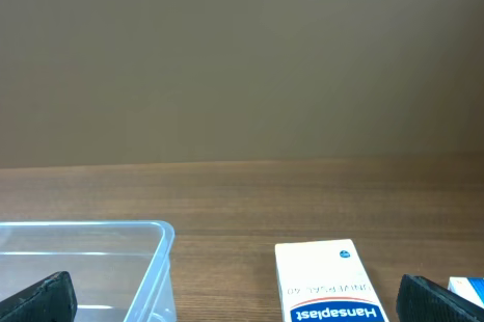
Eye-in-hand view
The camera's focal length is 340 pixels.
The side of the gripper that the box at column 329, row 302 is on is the right.
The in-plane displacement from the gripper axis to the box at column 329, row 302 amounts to 7.0 centimeters right and 14.8 centimeters down.
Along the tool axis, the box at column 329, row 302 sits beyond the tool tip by 13.6 centimeters.
